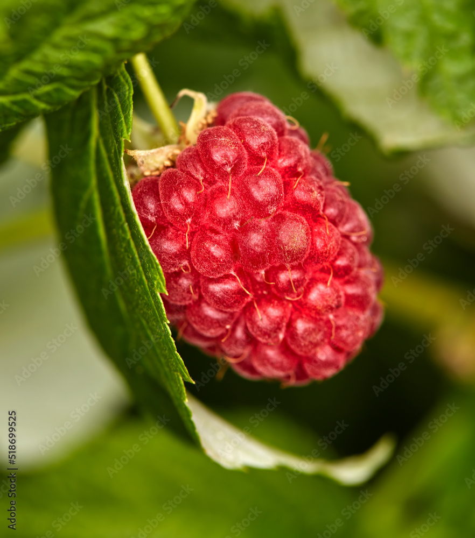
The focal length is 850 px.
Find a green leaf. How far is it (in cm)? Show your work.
Location: (111, 236)
Edges: (78, 99), (191, 433)
Span in pixels = √((191 - 78)² + (433 - 99)²) = 353 px
Physical span ≈ 2.7 cm
Depth = focal length · physical span / span in pixels = 850 · 2.7 / 353 = 6.5 cm
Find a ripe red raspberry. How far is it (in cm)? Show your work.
Location: (262, 247)
Edges: (206, 128), (322, 378)
Span in pixels = √((322 - 206)² + (378 - 128)²) = 276 px
Physical span ≈ 2.1 cm
Depth = focal length · physical span / span in pixels = 850 · 2.1 / 276 = 6.5 cm
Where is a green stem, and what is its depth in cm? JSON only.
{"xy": [155, 98], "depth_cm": 6.8}
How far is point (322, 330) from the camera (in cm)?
6.6
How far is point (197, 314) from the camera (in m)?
0.07
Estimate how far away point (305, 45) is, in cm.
8.4
